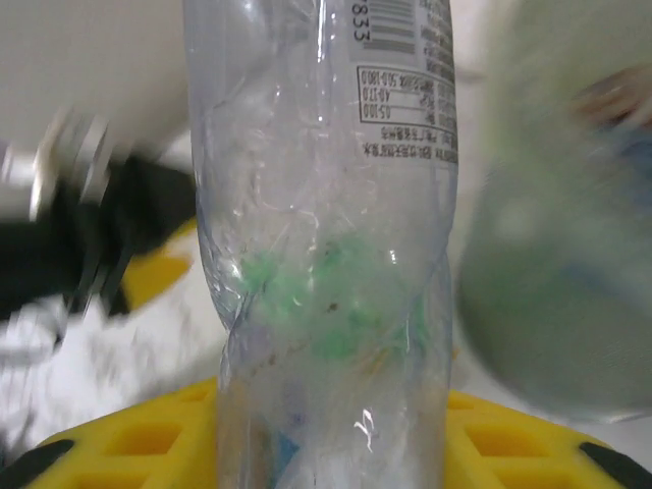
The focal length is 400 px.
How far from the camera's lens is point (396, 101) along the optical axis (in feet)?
0.258

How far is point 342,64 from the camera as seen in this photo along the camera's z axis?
77 millimetres

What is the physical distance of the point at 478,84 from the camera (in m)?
0.590

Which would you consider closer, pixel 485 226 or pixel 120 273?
pixel 120 273

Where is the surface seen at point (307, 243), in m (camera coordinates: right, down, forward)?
(-0.003, -0.001, 0.074)

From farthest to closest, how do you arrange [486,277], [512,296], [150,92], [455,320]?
[150,92], [455,320], [486,277], [512,296]

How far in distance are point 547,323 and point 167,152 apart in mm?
530

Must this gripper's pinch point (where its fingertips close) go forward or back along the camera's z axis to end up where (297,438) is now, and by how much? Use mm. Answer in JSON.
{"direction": "back", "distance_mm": 32}

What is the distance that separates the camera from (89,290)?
0.235 metres

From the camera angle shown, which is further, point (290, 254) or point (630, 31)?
point (630, 31)

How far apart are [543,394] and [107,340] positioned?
0.433 meters

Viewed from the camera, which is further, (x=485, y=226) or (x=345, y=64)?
(x=485, y=226)

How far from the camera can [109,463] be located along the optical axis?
0.191 feet

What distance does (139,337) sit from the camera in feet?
1.422

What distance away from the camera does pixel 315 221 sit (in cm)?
7.4

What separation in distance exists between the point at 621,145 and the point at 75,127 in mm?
350

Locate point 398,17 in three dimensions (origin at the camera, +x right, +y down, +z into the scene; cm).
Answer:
(1.5, -4.6, 7.9)

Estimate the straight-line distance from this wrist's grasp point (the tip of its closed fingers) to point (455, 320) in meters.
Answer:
0.345

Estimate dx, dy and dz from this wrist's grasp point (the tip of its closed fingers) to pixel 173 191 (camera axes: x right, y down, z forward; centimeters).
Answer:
(-9.0, -6.9, 14.2)

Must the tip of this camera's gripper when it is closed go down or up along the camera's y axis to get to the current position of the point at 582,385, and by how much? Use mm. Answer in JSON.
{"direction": "down", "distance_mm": 60}

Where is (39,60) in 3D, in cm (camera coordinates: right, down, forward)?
(-33.0, -21.6, 45.8)

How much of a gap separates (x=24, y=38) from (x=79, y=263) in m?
0.374

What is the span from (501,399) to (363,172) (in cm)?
36.6

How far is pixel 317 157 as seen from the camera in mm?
76

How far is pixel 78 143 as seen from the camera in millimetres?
261

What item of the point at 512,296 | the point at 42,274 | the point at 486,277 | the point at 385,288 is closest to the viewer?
the point at 385,288

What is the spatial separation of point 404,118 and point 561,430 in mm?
63
